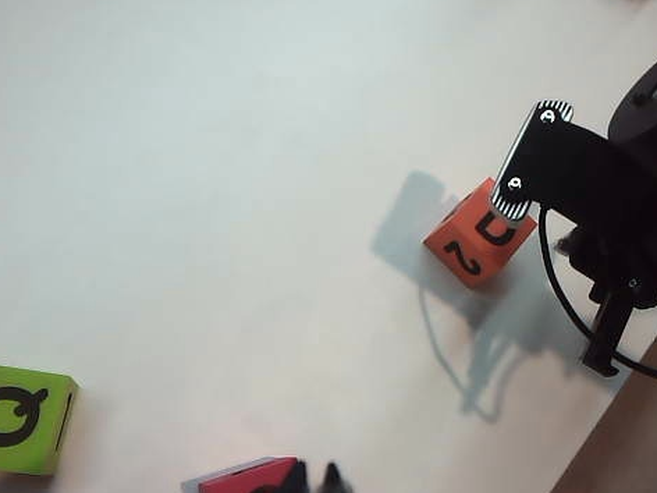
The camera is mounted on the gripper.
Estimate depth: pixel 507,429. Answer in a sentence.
Seen from the camera, pixel 507,429 lies at a depth of 451 millimeters.

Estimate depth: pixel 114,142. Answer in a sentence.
Seen from the camera, pixel 114,142 lies at a depth of 443 millimeters.

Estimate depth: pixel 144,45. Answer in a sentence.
Seen from the camera, pixel 144,45 lies at a depth of 470 millimeters.

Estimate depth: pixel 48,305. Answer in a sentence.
Seen from the camera, pixel 48,305 lies at a depth of 401 millimeters.

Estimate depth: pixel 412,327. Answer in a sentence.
Seen from the camera, pixel 412,327 lies at a depth of 457 millimeters.

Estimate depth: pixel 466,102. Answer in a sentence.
Seen from the camera, pixel 466,102 lies at a depth of 533 millimeters.

